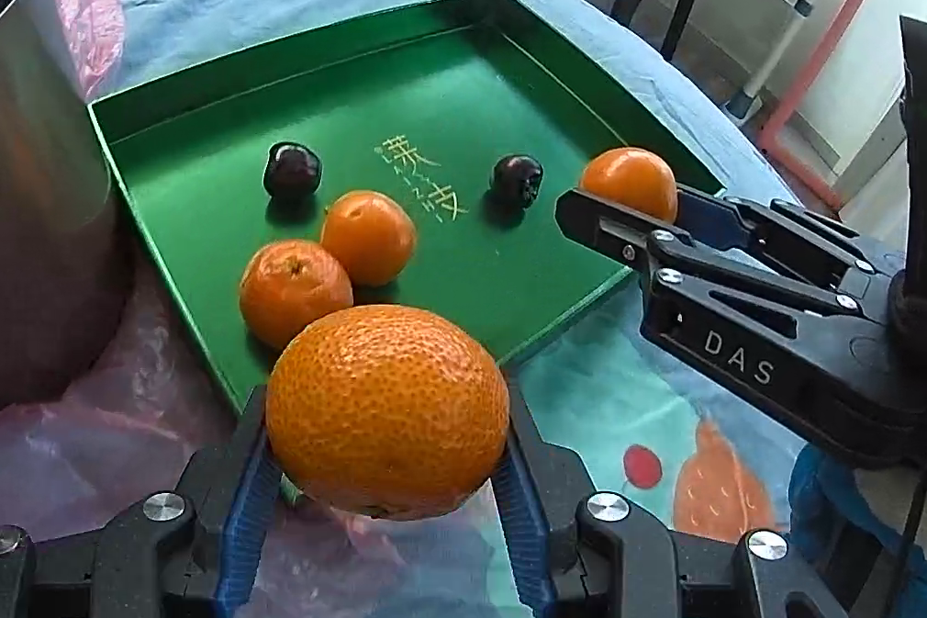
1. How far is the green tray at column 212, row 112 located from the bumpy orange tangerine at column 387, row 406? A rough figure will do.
Looks like 263 mm.
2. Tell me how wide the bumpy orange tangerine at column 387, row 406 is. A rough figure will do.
43 mm, roughly.
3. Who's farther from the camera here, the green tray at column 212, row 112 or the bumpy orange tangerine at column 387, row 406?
That's the green tray.
